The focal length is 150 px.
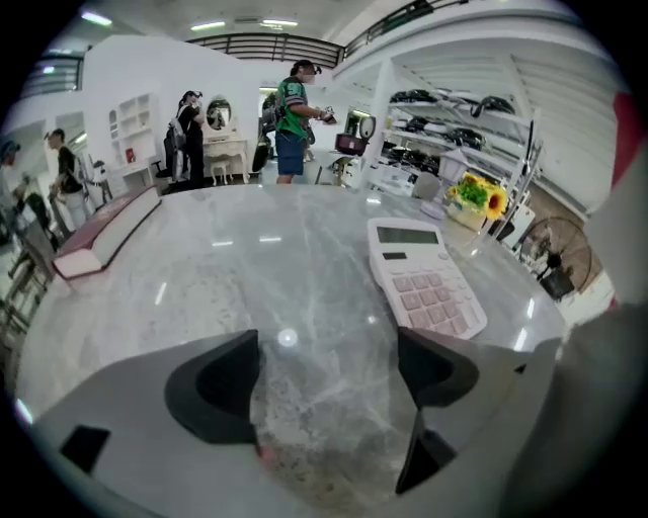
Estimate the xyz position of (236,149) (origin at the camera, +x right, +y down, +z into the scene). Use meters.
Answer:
(-1.488, -1.763, 1.949)

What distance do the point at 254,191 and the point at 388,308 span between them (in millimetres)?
334

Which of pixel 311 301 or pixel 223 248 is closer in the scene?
pixel 311 301

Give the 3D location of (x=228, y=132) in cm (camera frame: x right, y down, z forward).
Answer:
(-170.5, -215.2, 188.5)

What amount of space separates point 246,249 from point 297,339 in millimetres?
118

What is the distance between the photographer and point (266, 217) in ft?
0.743

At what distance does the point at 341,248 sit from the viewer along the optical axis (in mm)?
194

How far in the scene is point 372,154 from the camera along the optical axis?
6.925ft

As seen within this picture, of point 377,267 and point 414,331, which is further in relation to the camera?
point 377,267

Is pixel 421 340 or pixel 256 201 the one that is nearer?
pixel 421 340

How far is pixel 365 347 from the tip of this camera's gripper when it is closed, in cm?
2.6

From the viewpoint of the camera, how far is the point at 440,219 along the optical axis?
356 millimetres

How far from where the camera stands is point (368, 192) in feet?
1.347

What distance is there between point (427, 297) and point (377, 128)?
2.776m

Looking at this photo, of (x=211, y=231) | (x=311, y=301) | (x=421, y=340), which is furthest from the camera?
(x=211, y=231)

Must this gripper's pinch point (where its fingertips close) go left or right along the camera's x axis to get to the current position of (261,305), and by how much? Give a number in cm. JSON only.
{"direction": "left", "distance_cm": 6.3}

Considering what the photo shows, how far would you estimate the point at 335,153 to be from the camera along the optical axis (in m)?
1.436

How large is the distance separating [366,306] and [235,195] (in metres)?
0.318

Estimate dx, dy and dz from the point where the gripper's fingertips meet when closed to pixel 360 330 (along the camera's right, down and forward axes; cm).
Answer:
(1.9, 0.6, 0.5)

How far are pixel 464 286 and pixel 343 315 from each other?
143mm

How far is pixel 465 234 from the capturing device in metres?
0.330

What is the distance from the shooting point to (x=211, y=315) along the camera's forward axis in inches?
3.97

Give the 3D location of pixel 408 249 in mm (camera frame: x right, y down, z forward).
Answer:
(93, -9, 164)

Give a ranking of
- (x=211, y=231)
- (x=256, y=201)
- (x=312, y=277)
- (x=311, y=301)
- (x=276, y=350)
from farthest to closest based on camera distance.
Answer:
(x=256, y=201), (x=211, y=231), (x=312, y=277), (x=311, y=301), (x=276, y=350)

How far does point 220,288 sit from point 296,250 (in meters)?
0.091

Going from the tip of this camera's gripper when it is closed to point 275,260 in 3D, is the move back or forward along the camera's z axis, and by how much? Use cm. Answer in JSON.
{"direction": "forward", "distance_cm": 5.0}

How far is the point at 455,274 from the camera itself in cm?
15.0
